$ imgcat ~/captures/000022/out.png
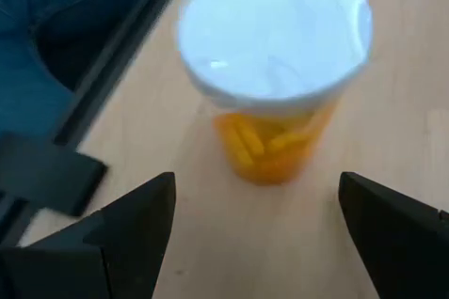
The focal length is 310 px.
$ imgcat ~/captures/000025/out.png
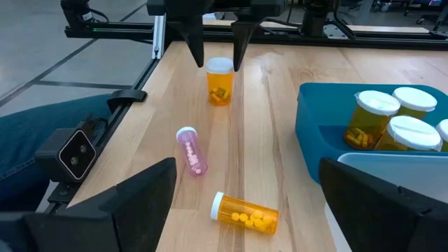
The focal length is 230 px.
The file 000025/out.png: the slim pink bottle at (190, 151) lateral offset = Left: 2.1 inches.
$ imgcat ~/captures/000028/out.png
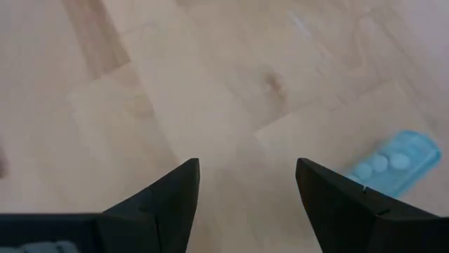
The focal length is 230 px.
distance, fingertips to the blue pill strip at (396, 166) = 3.4 inches.
